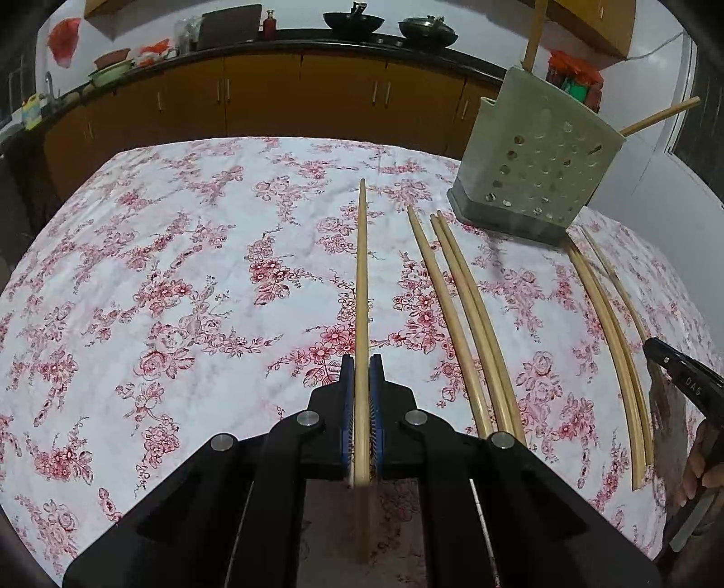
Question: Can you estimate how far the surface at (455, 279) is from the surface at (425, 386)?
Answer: Just about 3.1 inches.

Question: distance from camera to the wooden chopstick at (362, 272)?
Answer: About 6.6 inches from the camera.

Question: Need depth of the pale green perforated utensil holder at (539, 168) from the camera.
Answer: Roughly 6.9 inches from the viewpoint.

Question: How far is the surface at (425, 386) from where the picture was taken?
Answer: Roughly 5.1 inches from the viewpoint.

